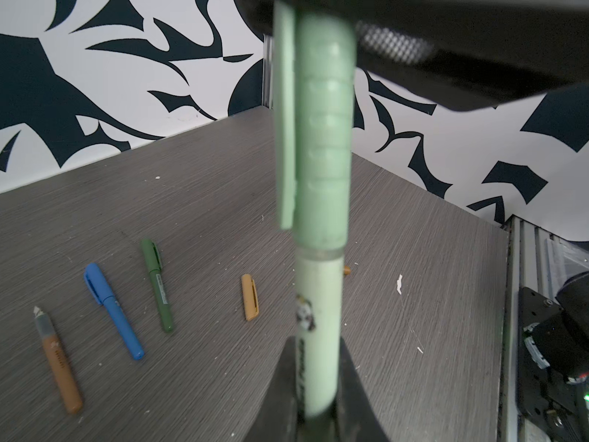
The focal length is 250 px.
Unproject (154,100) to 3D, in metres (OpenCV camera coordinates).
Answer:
(-0.298, -0.244, 0.544)

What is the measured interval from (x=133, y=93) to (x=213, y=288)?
1.391 feet

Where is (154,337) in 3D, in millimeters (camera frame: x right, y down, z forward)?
(-156, 122, 295)

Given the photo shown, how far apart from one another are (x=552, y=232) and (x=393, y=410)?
0.541 meters

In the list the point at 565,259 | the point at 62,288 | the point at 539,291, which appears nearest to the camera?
the point at 62,288

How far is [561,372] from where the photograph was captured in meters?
0.295

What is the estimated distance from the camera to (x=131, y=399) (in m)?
0.258

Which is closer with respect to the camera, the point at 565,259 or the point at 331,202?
the point at 331,202

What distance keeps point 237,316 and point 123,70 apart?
48.0cm

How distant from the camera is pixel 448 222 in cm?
48.9

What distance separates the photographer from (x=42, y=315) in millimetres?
292

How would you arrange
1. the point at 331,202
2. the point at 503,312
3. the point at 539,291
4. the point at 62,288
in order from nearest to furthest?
the point at 331,202, the point at 62,288, the point at 503,312, the point at 539,291

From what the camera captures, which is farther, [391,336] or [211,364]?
[391,336]

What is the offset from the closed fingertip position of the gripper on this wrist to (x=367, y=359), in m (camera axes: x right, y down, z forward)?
(0.084, 0.110, 0.205)

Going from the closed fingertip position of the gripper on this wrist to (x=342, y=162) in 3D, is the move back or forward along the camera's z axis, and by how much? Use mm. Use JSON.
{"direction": "back", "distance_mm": 49}

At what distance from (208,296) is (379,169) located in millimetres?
466

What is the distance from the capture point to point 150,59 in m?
0.503

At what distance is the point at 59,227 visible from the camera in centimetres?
37.9

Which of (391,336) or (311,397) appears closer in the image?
(311,397)

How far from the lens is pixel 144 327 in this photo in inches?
11.83

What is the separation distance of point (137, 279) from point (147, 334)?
0.248ft

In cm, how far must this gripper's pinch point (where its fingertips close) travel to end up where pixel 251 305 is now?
23.8

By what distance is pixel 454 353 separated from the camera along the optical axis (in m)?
0.315

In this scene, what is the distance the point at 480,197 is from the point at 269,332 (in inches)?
22.19

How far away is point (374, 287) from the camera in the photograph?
369 mm

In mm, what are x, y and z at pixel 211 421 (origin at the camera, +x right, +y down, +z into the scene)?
(-78, 179, 251)

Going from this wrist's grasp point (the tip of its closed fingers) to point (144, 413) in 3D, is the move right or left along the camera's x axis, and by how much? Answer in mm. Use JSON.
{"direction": "left", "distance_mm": 147}
